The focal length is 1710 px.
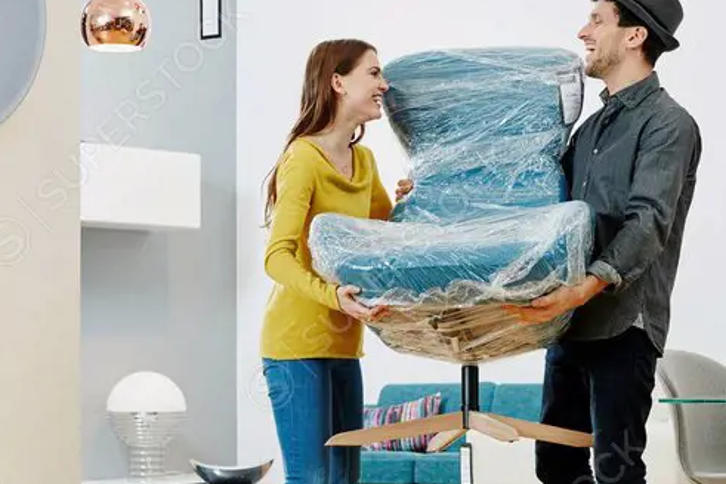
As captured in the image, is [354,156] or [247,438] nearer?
[354,156]

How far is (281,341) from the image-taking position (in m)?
4.07

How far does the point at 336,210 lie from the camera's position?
4.18 m

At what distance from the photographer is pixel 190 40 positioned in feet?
34.9

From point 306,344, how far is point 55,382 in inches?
36.1

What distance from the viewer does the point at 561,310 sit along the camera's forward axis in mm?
3619

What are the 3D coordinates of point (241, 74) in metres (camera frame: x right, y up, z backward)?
(-0.76, 1.05, -10.99)

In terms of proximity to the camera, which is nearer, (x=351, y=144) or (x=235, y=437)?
(x=351, y=144)

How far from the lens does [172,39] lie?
10.5 meters

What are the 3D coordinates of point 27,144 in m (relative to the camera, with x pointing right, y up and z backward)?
(-0.89, 0.26, -4.65)

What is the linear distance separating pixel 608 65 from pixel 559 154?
0.85 feet

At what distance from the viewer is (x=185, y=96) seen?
10633mm

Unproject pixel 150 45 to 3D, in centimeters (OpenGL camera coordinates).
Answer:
(-126, 116, -1038)

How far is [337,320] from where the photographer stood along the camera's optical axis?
408 centimetres

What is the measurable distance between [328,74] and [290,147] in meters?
0.20

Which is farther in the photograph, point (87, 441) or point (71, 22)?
point (87, 441)

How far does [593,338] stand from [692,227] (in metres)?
5.21

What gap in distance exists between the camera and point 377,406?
31.3 ft

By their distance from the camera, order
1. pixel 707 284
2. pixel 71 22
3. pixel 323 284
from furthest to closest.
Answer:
pixel 707 284, pixel 71 22, pixel 323 284

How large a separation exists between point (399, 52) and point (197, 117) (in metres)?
1.46

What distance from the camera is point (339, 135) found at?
4.21 meters

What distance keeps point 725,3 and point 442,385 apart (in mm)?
2573

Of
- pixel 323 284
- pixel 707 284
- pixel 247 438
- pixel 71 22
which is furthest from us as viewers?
pixel 247 438
